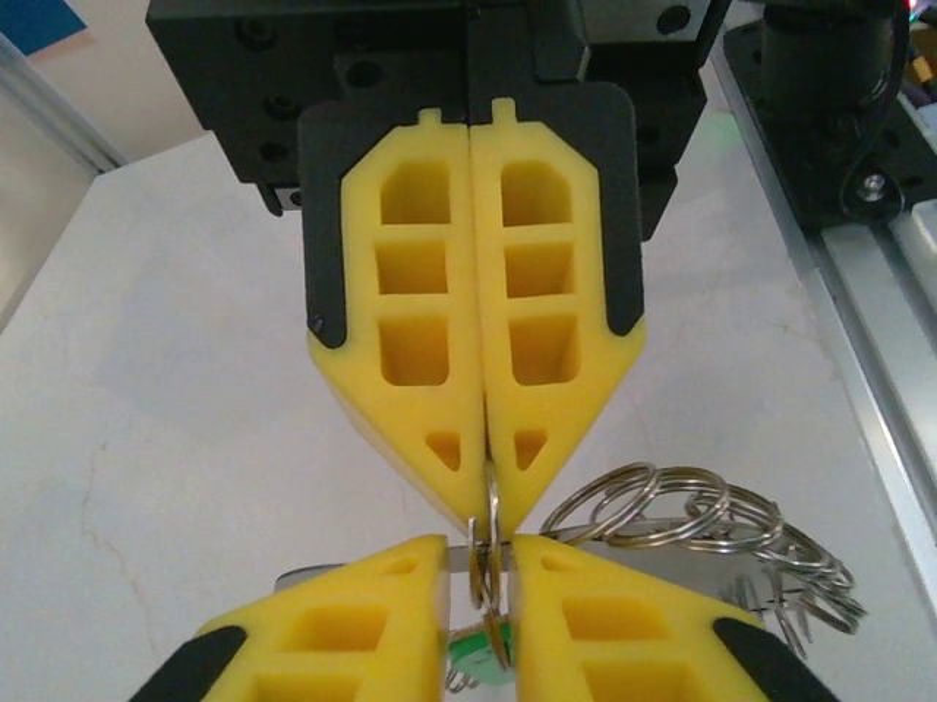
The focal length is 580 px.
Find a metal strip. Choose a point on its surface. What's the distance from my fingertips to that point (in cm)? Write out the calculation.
Where the fingertips would meet: at (479, 564), depth ~ 9.4 cm
Metal strip: at (24, 87), depth ~ 67.5 cm
Ahead = object depth - fingertip depth = 67.5 - 9.4 = 58.1 cm
Right of the fingertips ~ -52.9 cm
Down from the fingertips ~ -34.7 cm
Total distance = sqrt(ahead**2 + right**2 + down**2) = sqrt(58.1**2 + (-52.9)**2 + (-34.7)**2) = 85.9 cm
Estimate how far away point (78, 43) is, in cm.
65.3
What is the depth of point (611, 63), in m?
0.114
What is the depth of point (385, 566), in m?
0.079
